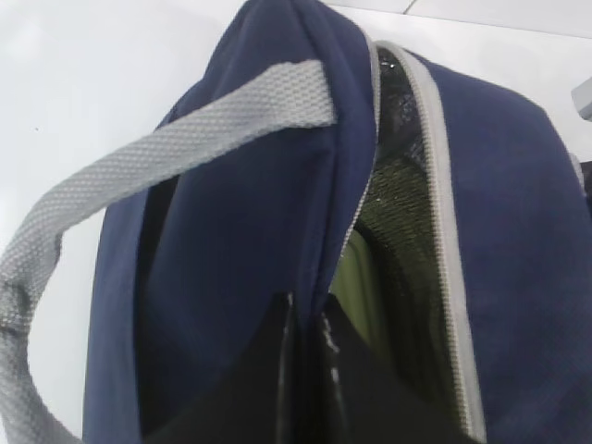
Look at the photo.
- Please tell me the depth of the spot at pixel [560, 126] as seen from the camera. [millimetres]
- 509 mm
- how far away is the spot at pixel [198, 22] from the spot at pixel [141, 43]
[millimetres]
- 54 mm
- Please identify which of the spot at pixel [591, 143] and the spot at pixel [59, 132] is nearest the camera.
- The spot at pixel [59, 132]
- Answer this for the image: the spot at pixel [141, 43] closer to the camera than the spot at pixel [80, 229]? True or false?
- False
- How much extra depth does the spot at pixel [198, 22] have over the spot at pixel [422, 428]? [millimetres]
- 316 mm
